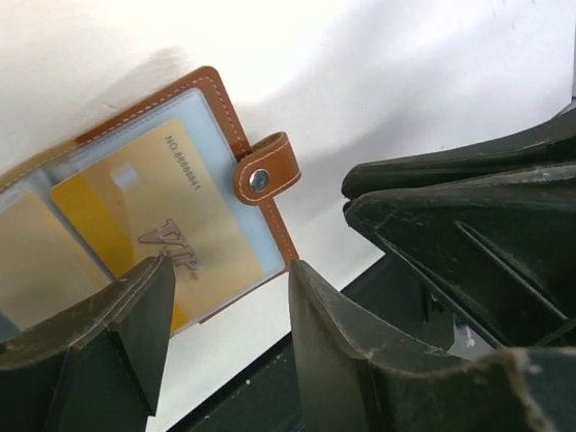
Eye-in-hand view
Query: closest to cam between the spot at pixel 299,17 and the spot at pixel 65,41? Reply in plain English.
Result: Should be the spot at pixel 65,41.
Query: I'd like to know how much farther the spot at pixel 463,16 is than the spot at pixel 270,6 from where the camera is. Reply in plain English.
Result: By about 134 mm.
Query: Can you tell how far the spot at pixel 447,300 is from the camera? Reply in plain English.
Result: Roughly 171 mm.
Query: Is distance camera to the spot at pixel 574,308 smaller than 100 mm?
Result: no
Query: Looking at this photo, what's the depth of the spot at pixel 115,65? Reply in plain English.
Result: 170 mm.
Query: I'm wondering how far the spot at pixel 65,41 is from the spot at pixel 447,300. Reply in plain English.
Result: Best guess: 169 mm.
